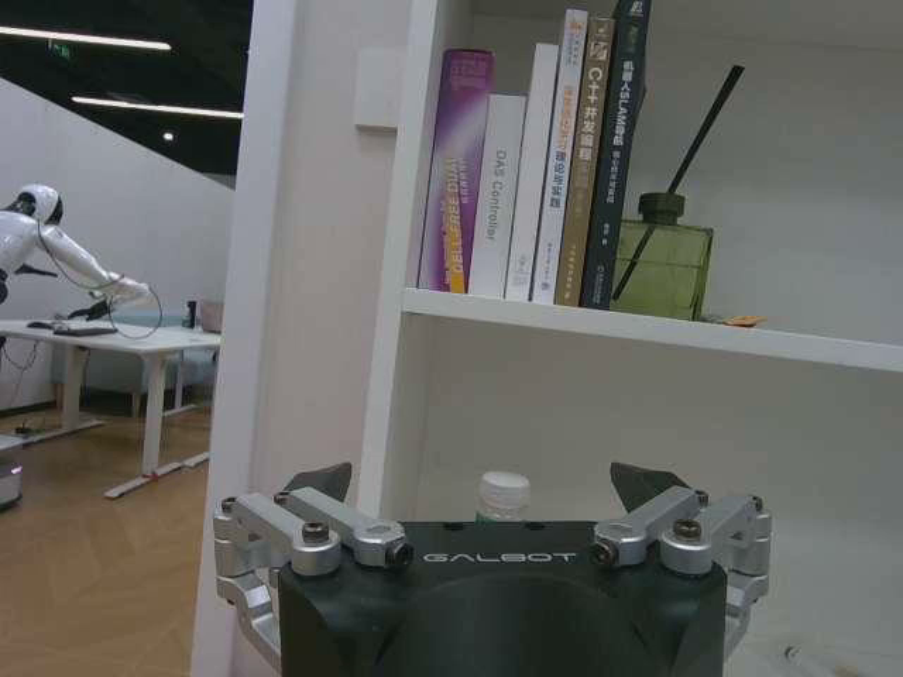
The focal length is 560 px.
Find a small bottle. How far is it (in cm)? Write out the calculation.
Position in the image: (502, 490)
Edges: (479, 496), (529, 496)
Size in pixels = 529 − 479 = 50 px
Actual size ≈ 4.1 cm
Distance = focal length × actual size ÷ size in pixels = 560 × 4.1 ÷ 50 = 45.9 cm
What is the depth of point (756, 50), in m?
0.603
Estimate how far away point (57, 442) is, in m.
3.281
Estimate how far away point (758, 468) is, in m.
0.633
